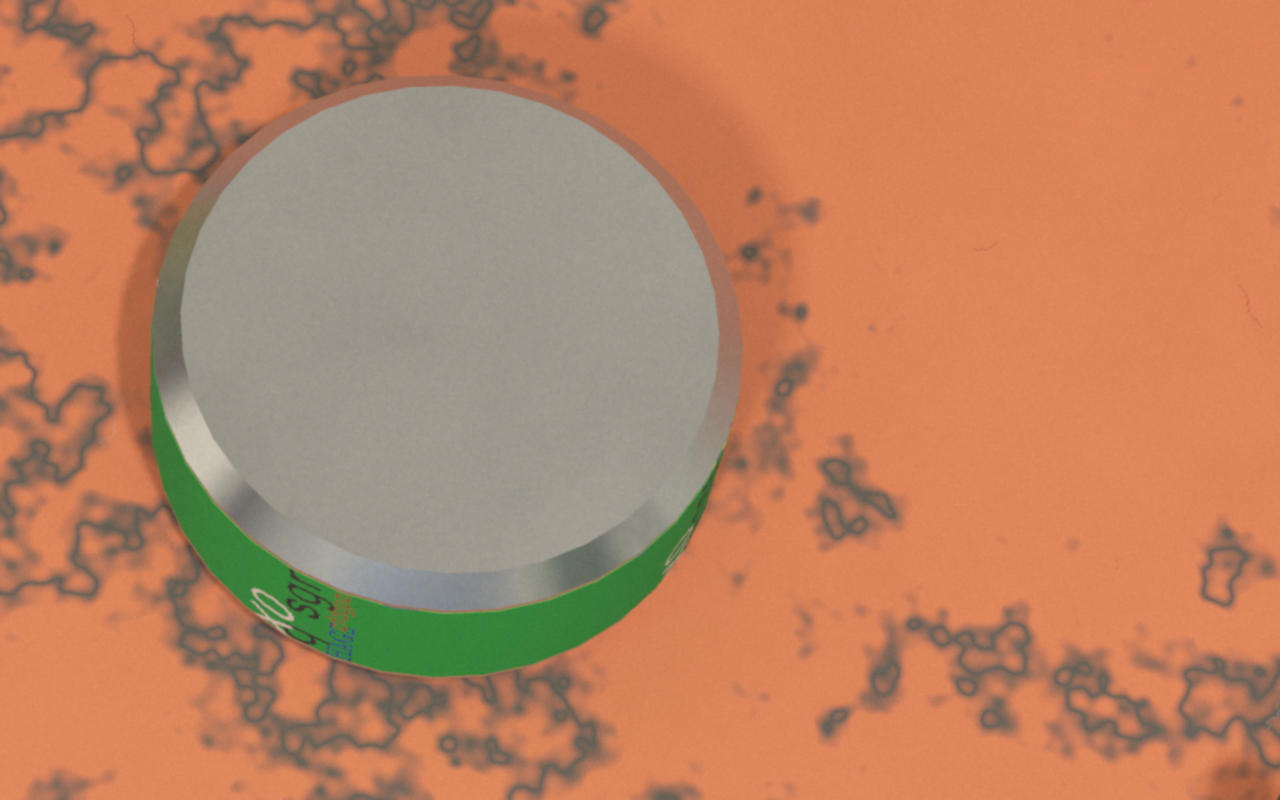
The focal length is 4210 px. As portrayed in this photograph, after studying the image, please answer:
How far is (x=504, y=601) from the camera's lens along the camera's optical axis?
0.587 meters

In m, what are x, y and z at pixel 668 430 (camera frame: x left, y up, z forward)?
(-0.004, -0.004, 0.597)

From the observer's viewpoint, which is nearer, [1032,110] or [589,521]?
[589,521]

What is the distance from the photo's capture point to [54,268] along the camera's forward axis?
0.635m

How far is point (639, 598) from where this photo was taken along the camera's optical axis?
2.019 feet

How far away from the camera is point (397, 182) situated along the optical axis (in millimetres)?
608

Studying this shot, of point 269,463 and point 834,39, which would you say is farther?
point 834,39

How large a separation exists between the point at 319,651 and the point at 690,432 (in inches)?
2.51

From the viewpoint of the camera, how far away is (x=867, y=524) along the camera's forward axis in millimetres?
633

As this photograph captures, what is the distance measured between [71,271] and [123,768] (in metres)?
0.080

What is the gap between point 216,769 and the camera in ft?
1.986

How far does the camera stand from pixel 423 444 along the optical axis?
59.2 centimetres

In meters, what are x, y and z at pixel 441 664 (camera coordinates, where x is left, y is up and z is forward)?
(0.029, -0.038, 0.605)

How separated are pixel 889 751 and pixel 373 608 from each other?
83 millimetres

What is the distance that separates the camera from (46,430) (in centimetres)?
62.4

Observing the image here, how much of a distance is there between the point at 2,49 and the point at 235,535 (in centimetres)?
10.2

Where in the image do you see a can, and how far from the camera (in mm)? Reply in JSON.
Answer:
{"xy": [442, 375], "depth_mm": 596}
